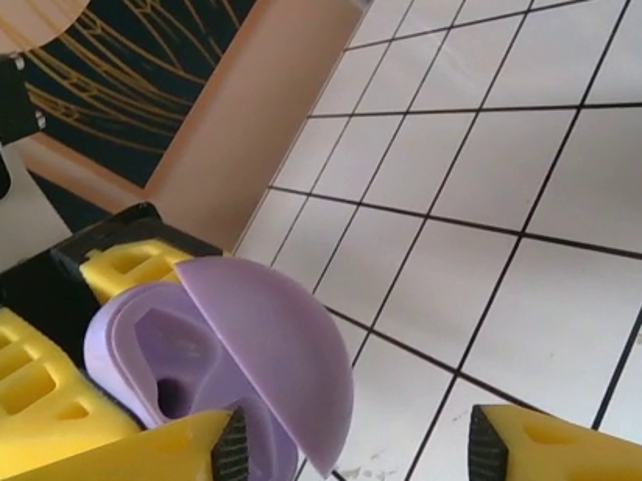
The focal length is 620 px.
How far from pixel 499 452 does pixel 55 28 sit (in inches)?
28.96

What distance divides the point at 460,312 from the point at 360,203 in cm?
18.8

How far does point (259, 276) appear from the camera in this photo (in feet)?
0.412

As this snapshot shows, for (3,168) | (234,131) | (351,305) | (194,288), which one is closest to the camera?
(194,288)

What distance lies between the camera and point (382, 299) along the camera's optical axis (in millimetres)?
484

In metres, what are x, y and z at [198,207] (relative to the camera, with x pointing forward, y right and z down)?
(0.791, -0.155, -0.042)

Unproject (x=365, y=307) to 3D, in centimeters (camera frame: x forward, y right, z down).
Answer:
(49.6, 3.6, 5.3)

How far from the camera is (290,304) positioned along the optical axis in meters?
0.120

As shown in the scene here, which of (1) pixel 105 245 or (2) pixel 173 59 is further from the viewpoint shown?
(2) pixel 173 59

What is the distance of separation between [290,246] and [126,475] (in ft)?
1.858

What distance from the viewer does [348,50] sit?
761 mm

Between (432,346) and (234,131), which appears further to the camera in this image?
(234,131)

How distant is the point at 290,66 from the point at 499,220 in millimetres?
484

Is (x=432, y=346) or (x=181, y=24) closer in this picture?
(x=432, y=346)

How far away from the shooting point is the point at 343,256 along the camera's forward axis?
1.822 feet

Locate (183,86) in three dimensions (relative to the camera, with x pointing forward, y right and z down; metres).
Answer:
(0.761, -0.170, -0.191)

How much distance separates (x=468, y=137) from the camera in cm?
49.3

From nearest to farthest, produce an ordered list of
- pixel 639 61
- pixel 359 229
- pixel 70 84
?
1. pixel 639 61
2. pixel 359 229
3. pixel 70 84

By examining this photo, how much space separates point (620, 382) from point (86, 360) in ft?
0.903

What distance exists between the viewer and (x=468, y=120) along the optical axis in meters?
0.503

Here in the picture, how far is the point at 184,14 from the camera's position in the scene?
29.47 inches

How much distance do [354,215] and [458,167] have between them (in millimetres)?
122

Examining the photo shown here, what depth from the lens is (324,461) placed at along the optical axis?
113 mm
